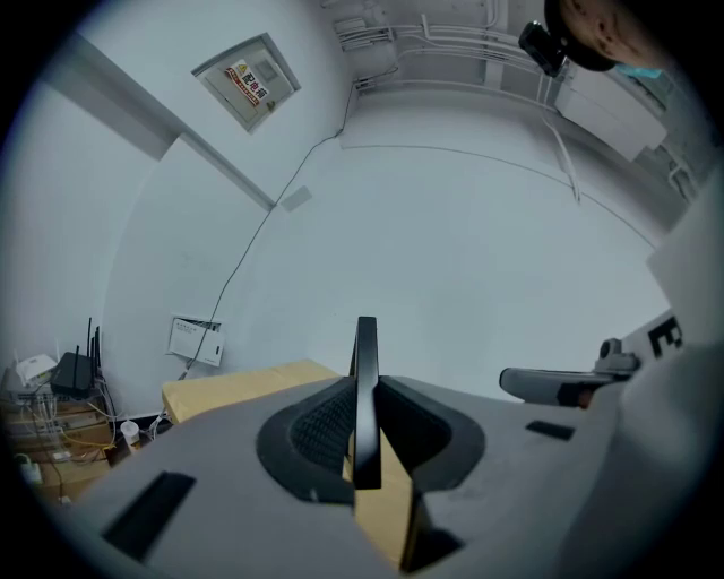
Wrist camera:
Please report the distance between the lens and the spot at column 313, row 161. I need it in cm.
Maybe 97.5 cm.

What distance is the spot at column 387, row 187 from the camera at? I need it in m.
Depth: 0.858 m.

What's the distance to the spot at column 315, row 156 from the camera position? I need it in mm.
It's about 979 mm away.

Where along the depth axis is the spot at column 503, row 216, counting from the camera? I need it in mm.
The depth is 648 mm.

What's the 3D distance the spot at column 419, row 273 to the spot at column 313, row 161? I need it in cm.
Looks like 102.2 cm.

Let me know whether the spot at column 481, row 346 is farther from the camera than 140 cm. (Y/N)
N

